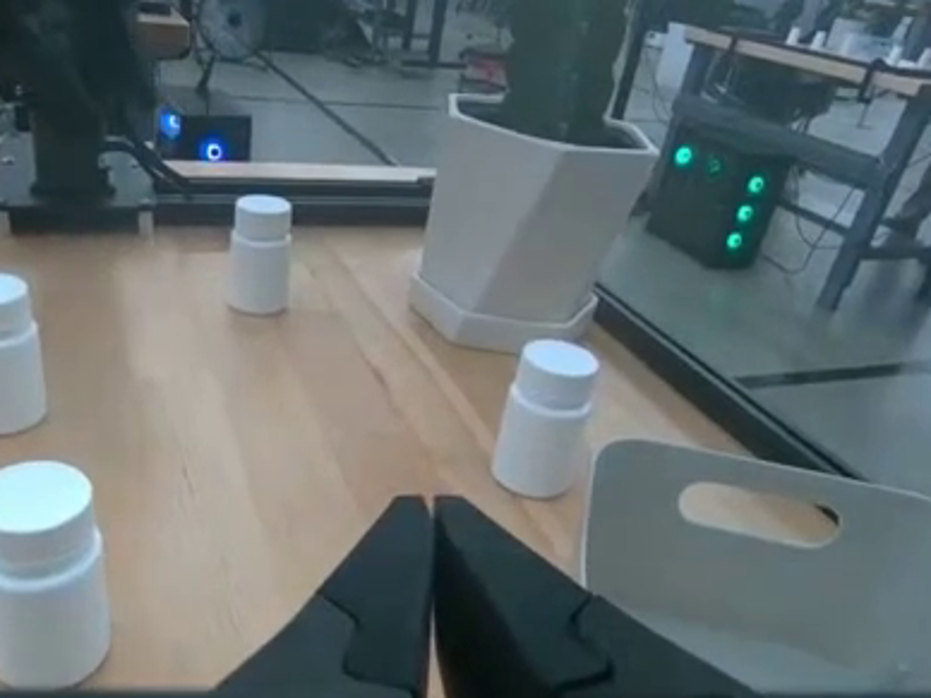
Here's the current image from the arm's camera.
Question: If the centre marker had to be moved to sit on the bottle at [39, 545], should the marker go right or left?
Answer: left

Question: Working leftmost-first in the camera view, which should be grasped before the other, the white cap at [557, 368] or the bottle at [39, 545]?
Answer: the bottle

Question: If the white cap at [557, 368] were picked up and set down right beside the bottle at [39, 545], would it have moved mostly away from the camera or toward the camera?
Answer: toward the camera

